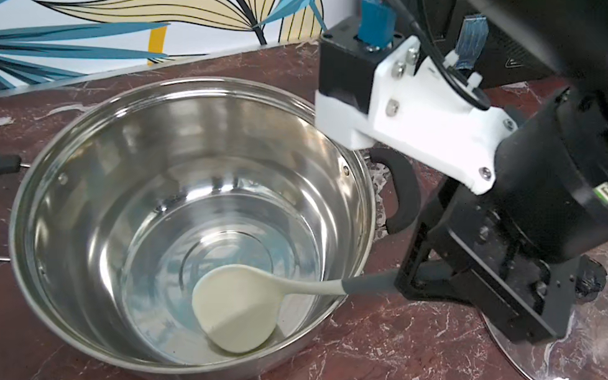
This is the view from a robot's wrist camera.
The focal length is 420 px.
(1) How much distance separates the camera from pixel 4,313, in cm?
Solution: 41.3
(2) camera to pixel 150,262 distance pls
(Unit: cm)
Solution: 43.8
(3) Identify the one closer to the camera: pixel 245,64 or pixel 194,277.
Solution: pixel 194,277
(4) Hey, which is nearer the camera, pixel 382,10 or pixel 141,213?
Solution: pixel 382,10
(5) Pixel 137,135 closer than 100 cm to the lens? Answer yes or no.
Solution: Yes
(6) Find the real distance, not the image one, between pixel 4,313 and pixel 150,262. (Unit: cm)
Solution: 11.5
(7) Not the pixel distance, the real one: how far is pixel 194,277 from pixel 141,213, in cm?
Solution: 7.6
